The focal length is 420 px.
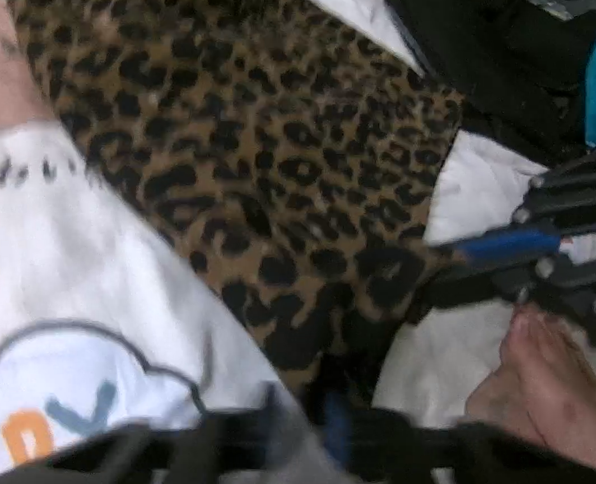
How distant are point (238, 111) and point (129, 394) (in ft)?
0.544

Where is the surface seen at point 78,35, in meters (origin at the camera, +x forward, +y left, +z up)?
(0.201, 0.129, 0.128)

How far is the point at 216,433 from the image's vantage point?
0.285ft

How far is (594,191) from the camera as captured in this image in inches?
6.73

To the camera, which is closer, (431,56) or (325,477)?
(325,477)

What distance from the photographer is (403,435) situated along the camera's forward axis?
0.084 m

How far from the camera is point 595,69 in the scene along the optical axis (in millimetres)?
431

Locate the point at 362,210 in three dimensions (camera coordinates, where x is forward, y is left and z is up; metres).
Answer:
(0.244, -0.038, 0.019)

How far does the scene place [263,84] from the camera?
0.267 meters

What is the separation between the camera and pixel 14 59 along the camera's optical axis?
0.198 m

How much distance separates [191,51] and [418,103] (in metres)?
0.201

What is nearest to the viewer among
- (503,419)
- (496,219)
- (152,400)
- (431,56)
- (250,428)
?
(250,428)

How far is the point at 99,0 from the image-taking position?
0.217m

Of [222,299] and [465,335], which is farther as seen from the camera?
[465,335]

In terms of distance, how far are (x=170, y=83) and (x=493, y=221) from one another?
256 millimetres

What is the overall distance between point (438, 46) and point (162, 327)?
1.334ft

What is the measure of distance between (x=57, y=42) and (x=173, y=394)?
8.06 inches

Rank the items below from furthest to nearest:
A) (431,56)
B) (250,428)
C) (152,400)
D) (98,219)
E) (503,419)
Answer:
(431,56) → (503,419) → (98,219) → (152,400) → (250,428)

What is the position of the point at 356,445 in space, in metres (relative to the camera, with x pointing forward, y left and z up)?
(0.086, -0.013, -0.046)

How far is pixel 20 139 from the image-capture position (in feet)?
0.588

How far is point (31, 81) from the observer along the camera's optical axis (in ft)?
0.644

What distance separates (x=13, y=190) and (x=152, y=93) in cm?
9.2
